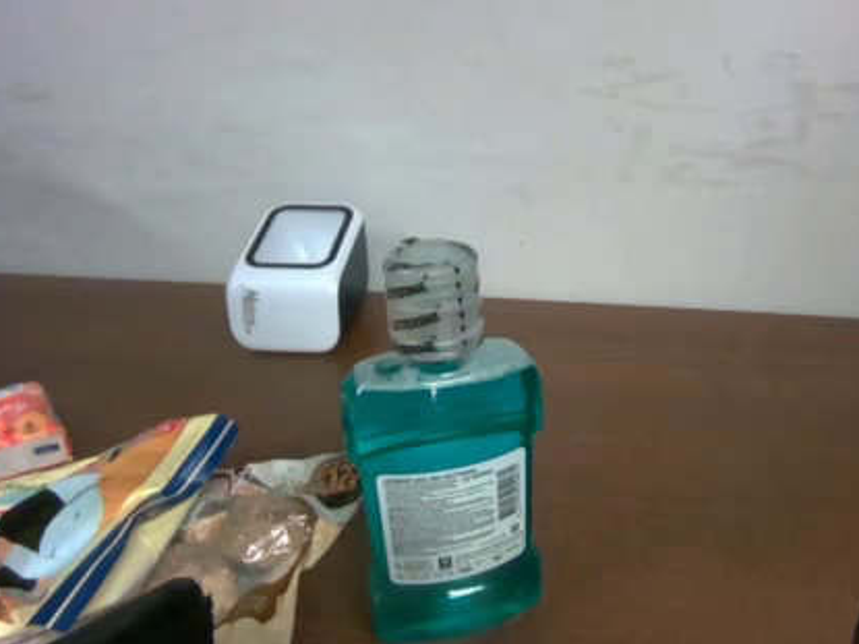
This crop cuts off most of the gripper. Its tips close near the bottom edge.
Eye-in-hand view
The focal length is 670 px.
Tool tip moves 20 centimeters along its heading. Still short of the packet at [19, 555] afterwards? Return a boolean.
False

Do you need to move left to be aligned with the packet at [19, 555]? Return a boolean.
True

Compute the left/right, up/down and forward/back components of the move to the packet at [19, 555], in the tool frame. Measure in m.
left: 0.186; down: 0.090; forward: 0.119

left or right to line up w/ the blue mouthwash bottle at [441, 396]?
left

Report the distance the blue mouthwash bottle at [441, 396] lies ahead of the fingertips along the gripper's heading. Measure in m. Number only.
0.141

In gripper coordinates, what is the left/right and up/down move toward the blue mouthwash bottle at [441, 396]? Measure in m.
left: 0.032; down: 0.036

